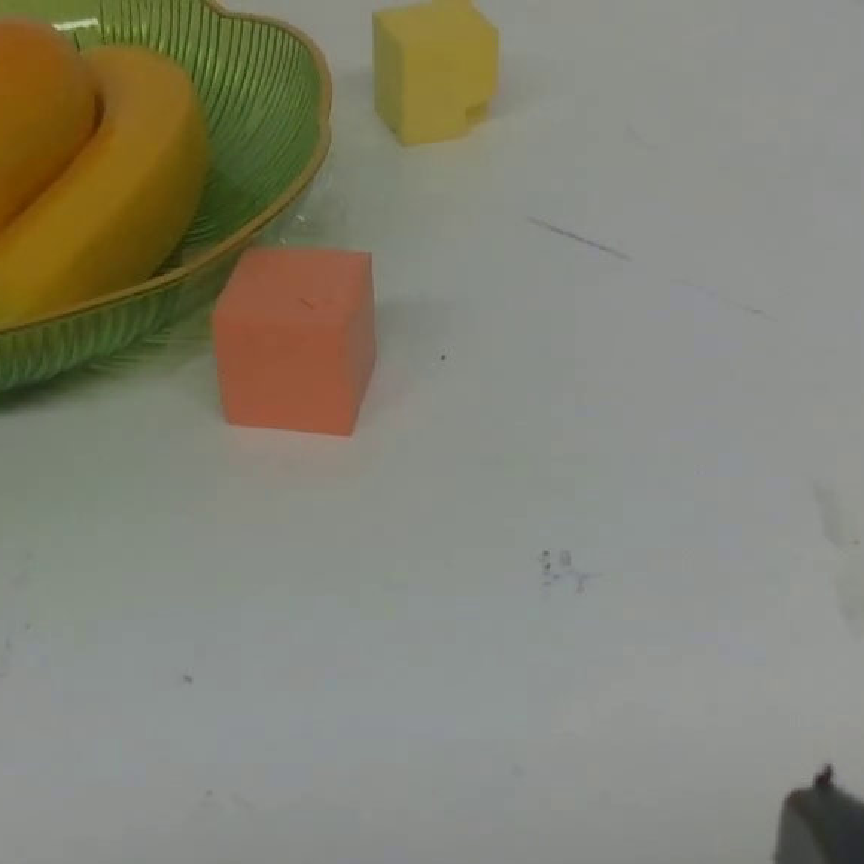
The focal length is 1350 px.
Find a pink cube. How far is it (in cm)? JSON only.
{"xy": [295, 344], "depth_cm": 33.9}
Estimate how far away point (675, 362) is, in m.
0.372
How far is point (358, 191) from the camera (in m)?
0.452
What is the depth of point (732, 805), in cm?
26.4
